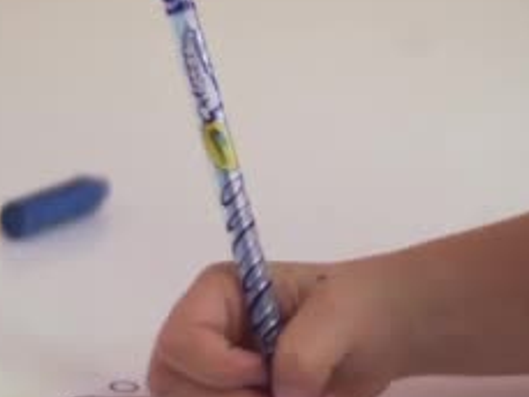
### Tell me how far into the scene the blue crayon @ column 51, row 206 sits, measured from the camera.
about 865 millimeters

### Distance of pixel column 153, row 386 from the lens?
about 756 millimeters

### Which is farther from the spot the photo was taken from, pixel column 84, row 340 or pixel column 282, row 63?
pixel column 282, row 63

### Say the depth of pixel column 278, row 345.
about 752 millimeters

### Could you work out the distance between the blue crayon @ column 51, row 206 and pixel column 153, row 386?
about 132 millimeters

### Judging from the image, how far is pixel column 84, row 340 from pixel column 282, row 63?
about 240 millimeters

